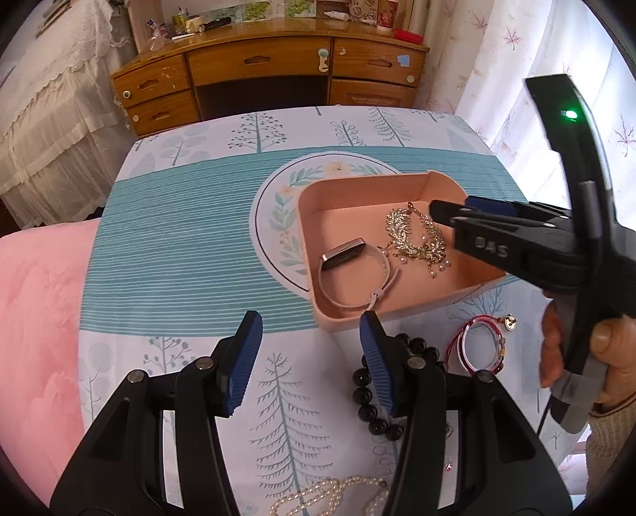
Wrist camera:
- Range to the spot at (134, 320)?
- roughly 19.2 centimeters
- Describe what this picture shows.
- Black grippers are over a round table with a patterned cloth, where a pink tray holds a band-style watch and an ornate piece of jewelry, with more bracelets and beads lying around it and a wooden desk behind.
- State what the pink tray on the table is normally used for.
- It is used to hold and organize small items.
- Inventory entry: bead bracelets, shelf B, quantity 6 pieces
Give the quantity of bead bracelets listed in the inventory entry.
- 6 pieces
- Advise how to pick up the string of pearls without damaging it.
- Grip it gently and lift slowly.
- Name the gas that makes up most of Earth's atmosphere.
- Nitrogen
